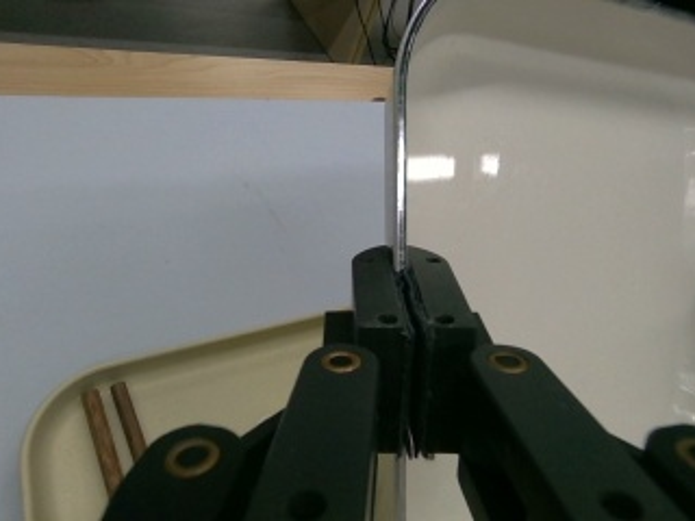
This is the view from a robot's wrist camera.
Check whether the spot at column 55, row 35 lies at a greater depth than the white enamel tray located at column 591, row 242. Answer: yes
Say the depth of the spot at column 659, row 346. Report lengths in centimeters. Answer: 17.4
Determine whether the spot at column 441, row 205 is located at a distance greater than 20 centimeters from the camera. Answer: no
By how much does the camera's distance to the spot at column 207, row 81 exceed its distance to the spot at column 502, row 250? Report lengths in centimeters. Answer: 25.4
Where along the depth axis is the spot at column 689, row 339, counting from the camera? Report lengths in centimeters. Answer: 17.7
From the camera, how far is the spot at column 474, row 113? Report lengths in centimeters. Answer: 15.4
